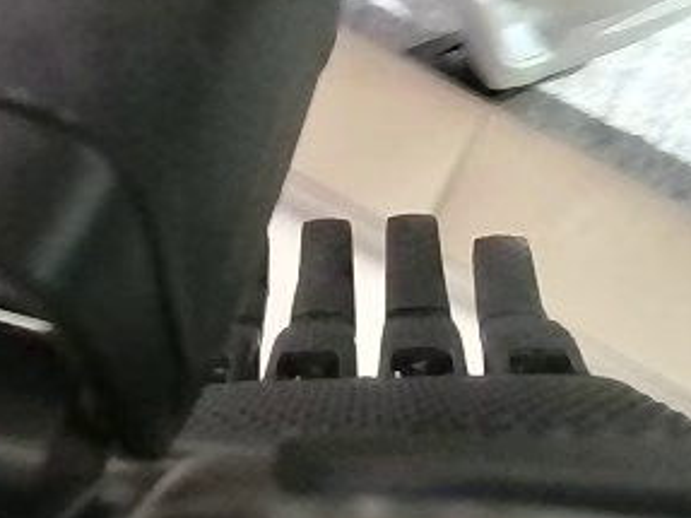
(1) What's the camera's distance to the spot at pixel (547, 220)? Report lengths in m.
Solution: 0.400 m
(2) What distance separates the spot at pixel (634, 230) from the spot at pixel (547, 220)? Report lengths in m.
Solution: 0.045 m
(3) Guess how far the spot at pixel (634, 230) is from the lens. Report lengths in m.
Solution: 0.397 m
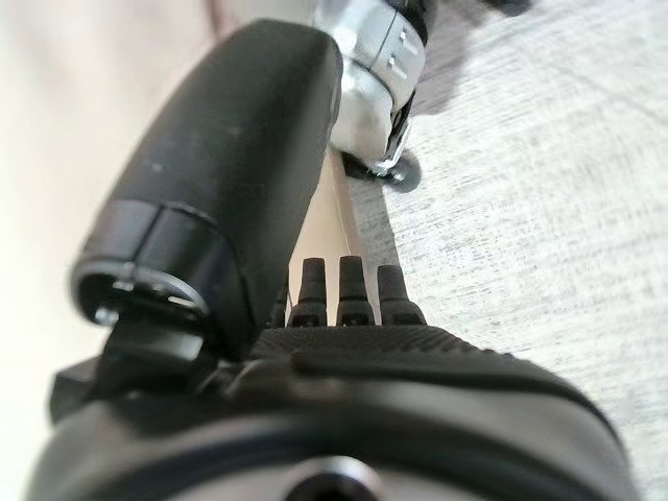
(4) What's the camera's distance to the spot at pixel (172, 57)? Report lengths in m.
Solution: 0.296 m
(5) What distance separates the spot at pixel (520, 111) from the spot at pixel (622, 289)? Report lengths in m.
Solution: 0.322 m
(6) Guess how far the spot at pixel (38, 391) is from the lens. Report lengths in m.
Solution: 0.221 m
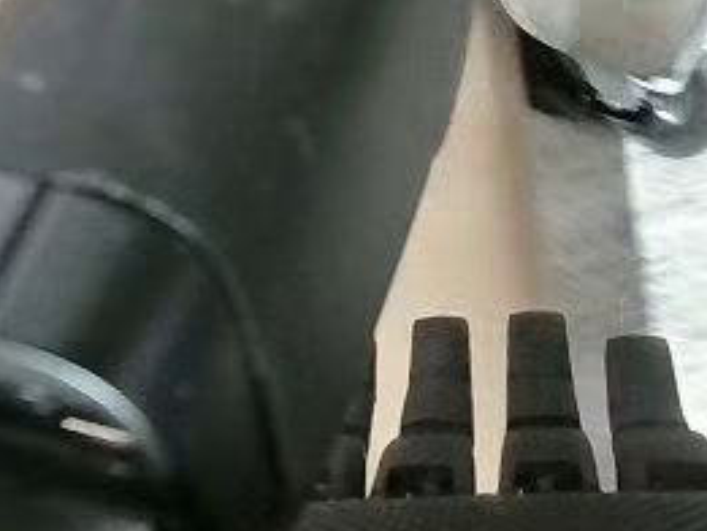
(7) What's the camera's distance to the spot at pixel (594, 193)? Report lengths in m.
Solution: 0.578 m
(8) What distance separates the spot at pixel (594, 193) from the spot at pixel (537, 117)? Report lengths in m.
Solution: 0.070 m
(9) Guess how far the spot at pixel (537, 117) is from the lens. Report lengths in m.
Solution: 0.591 m
